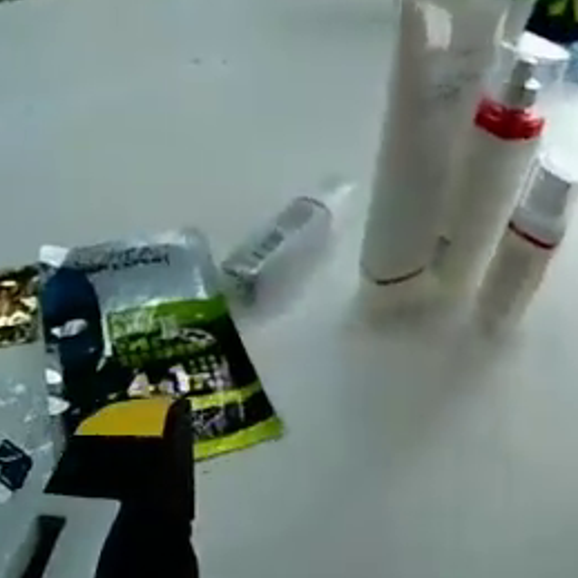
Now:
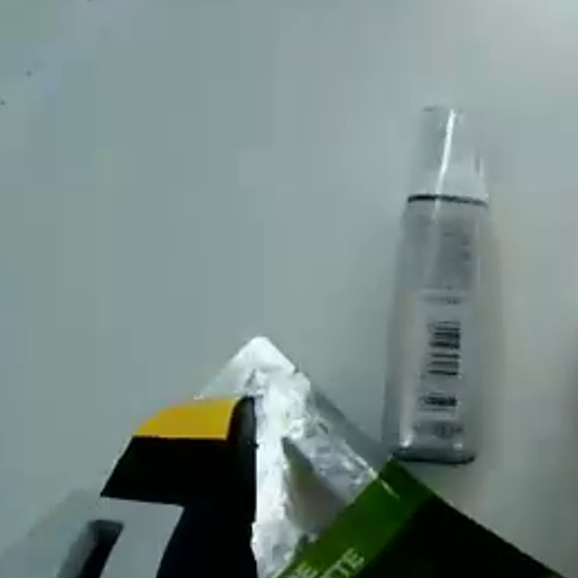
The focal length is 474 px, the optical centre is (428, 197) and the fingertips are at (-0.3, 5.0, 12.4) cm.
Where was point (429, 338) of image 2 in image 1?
[268, 234]
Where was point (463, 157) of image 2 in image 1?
[336, 194]
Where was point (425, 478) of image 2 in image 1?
[229, 304]
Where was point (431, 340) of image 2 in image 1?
[269, 235]
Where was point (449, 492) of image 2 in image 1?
[235, 317]
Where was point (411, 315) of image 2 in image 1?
[266, 227]
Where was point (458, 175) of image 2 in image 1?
[328, 197]
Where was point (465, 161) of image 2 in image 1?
[336, 195]
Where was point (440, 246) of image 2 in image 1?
[297, 211]
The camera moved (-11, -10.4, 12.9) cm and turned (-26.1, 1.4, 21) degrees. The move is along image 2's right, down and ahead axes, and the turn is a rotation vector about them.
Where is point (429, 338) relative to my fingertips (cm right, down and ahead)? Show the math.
Match in image 1: (268, 234)
Lens distortion: small
With the camera's turn undone = (268, 234) rotated by (26.1, -1.4, -21) degrees = (232, 77)
Disparity in y = 77 - 338 = -261 px
Pixels from centre = 77 - 197 = -120 px
Depth = (focal length * move down - pixels from centre * move ahead) / disparity = (474 * (-10.4) - (-120) * 12.9) / (-261) = (-4929.6 - (-1548)) / (-261) = -3381.6 / (-261) = 13.0 cm
Right of the camera = (x - centre x) * depth / focal length = (429 - 428) * 13.0 / 474 = 0.0 cm
Down from the camera = (y - centre y) * depth / focal length = (338 - 197) * 13.0 / 474 = 3.9 cm
Offset = (right, down, depth) - fingertips = (0.0, 3.9, 13.0) - (-0.3, 5.0, 12.4) = (0.3, -1.1, 0.6) cm
Would closing now pinch that exact spot? maybe
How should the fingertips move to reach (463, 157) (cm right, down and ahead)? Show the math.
Match in image 1: (336, 194)
Lens distortion: small
With the camera's turn undone = (336, 194) rotated by (26.1, -1.4, -21) degrees = (278, 8)
Disparity in x = 278 - 463 = -185 px
Pixels from centre = 278 - 428 = -150 px
Depth = (focal length * move right - pixels from centre * move ahead) / disparity = (474 * (-11) - (-150) * 12.9) / (-185) = (-5214 - (-1935)) / (-185) = -3279 / (-185) = 17.7 cm
Right of the camera = (x - centre x) * depth / focal length = (463 - 428) * 17.7 / 474 = 1.3 cm
Down from the camera = (y - centre y) * depth / focal length = (157 - 197) * 17.7 / 474 = -1.5 cm
Offset = (right, down, depth) - fingertips = (1.3, -1.5, 17.7) - (-0.3, 5.0, 12.4) = (1.6, -6.5, 5.3) cm
Would closing now pinch that exact spot? no
